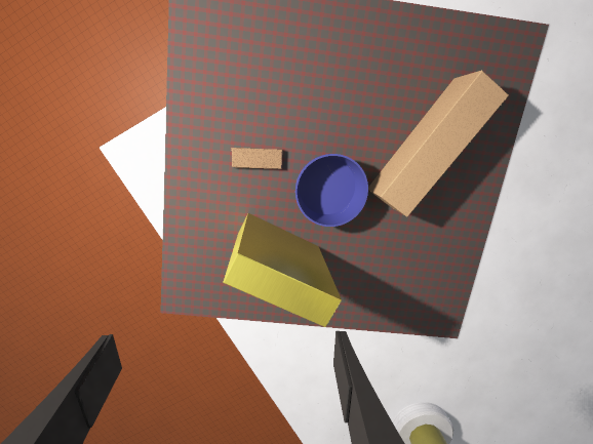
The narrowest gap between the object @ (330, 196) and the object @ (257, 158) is 0.022 m.
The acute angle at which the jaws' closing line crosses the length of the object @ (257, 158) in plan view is 3 degrees.
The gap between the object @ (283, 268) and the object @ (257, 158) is 0.057 m.
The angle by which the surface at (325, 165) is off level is 0 degrees.
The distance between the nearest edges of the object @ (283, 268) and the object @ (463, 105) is 0.096 m.
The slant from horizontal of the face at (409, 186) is 0 degrees.
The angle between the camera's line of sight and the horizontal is 75 degrees.
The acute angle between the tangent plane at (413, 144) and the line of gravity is 0 degrees.
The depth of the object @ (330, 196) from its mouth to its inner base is 0.034 m.
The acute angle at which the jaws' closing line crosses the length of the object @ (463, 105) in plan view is 53 degrees.
